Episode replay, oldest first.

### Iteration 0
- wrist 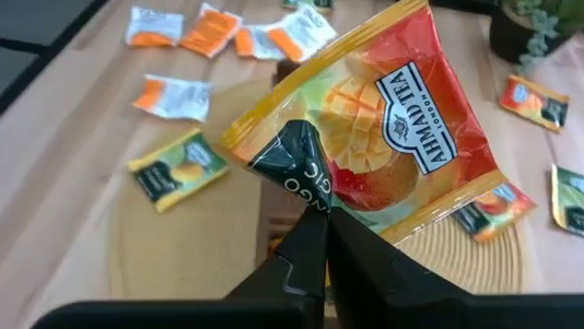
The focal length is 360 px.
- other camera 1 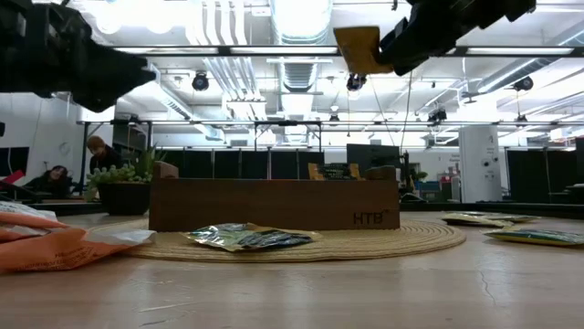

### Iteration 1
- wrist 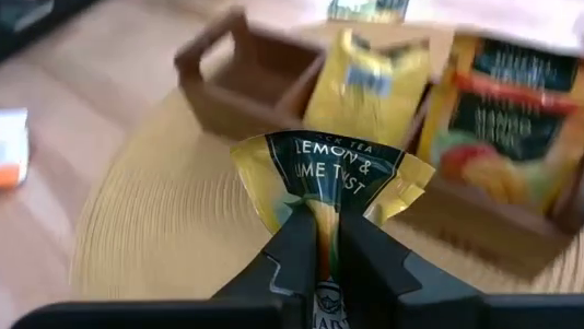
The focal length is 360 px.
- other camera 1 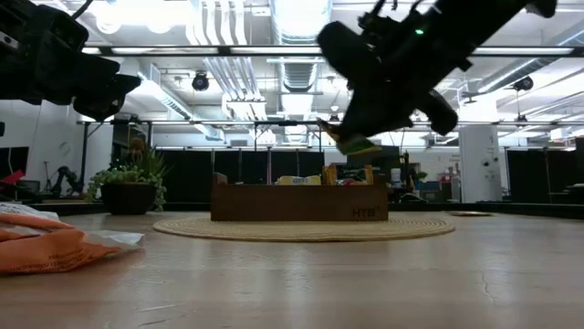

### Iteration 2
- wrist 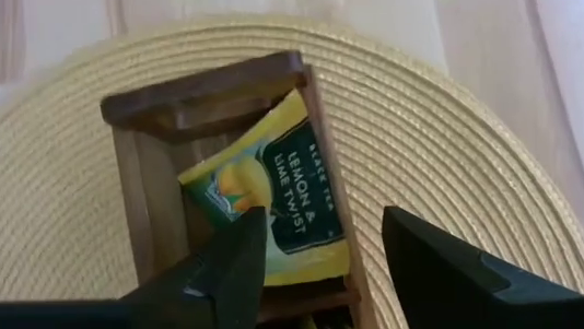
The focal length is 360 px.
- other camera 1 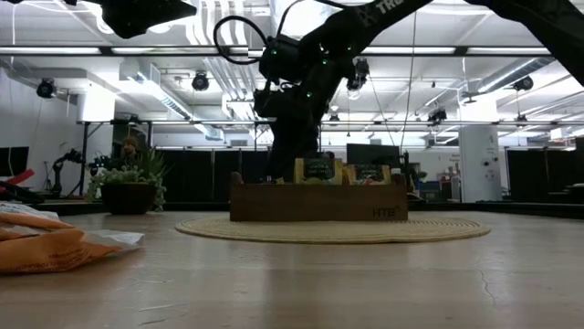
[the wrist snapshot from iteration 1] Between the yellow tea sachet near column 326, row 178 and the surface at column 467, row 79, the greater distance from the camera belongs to the surface at column 467, row 79.
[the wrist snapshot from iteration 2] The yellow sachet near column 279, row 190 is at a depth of 13.0 cm.
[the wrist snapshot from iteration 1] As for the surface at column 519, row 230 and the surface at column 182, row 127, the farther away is the surface at column 182, row 127.
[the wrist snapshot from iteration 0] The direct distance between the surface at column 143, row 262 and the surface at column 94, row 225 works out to 5.8 cm.
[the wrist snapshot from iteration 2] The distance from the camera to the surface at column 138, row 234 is 12.8 cm.
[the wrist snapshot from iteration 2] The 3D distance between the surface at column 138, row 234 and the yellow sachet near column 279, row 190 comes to 5.3 cm.
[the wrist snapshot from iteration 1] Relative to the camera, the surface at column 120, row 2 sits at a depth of 45.5 cm.
